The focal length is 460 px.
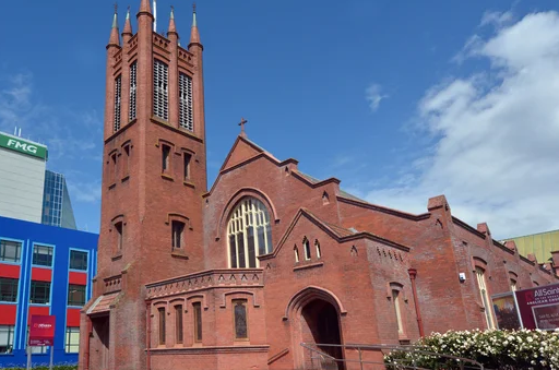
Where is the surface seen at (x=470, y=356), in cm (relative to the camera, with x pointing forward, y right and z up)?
(1375, 566, -510)

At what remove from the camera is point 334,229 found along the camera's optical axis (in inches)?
757

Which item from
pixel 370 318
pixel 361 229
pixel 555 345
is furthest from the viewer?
pixel 361 229

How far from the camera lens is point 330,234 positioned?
18.8 m

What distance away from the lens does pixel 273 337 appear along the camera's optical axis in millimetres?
19690

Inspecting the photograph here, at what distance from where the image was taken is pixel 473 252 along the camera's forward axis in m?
23.6

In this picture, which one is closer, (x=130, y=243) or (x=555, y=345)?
(x=555, y=345)

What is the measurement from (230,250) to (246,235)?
4.86 feet

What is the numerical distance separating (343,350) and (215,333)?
539cm

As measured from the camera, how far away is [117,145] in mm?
27992

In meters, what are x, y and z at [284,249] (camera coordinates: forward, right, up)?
(20.40, 0.21, -2.88)

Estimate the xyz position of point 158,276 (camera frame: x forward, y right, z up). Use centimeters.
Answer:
(2417, -645, -491)

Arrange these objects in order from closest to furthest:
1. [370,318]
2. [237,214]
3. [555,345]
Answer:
[555,345]
[370,318]
[237,214]

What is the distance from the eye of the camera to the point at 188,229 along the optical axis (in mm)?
26891

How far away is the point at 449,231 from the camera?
20.2 m

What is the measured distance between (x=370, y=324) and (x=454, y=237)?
623 cm

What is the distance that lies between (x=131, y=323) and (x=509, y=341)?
1714cm

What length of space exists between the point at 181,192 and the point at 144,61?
841 cm

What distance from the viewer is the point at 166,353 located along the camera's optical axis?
21.2m

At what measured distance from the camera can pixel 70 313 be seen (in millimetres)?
41158

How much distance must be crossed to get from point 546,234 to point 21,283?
5920 cm

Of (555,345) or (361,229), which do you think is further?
(361,229)

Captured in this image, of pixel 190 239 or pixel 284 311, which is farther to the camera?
pixel 190 239
